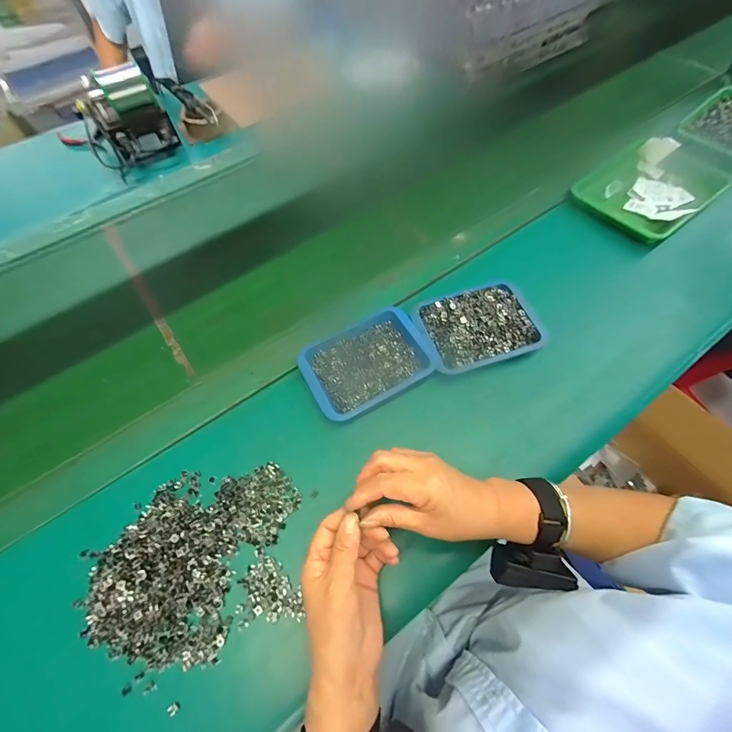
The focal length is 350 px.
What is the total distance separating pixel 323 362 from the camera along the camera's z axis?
468 millimetres

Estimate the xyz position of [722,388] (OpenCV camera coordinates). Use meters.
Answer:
(1.241, 0.077, 1.220)

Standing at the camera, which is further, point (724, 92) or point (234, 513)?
point (724, 92)

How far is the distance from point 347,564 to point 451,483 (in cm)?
10.9

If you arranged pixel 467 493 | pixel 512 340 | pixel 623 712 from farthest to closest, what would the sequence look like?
pixel 512 340 > pixel 467 493 > pixel 623 712

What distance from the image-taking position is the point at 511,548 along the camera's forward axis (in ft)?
1.072

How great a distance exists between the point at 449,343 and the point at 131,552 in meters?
0.419

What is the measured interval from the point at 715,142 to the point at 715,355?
0.576 meters

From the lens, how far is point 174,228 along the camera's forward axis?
0.921m

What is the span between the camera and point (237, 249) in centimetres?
89.9

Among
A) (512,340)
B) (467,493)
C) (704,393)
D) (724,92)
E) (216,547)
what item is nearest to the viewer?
(467,493)

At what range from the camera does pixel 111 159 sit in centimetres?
74.0

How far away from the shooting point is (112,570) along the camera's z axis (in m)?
0.360

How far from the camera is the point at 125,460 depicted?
452 mm

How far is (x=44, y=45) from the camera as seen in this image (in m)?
1.428

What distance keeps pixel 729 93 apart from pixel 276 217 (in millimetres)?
988

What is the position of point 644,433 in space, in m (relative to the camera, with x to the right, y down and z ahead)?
(0.776, 0.186, 0.980)

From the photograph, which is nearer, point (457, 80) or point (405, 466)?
point (405, 466)

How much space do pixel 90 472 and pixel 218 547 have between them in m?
0.197

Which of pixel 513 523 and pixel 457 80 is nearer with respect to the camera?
pixel 513 523

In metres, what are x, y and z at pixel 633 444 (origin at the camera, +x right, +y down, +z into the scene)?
(0.781, 0.229, 1.028)

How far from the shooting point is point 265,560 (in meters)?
0.368

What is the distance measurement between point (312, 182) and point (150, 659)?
0.989 m
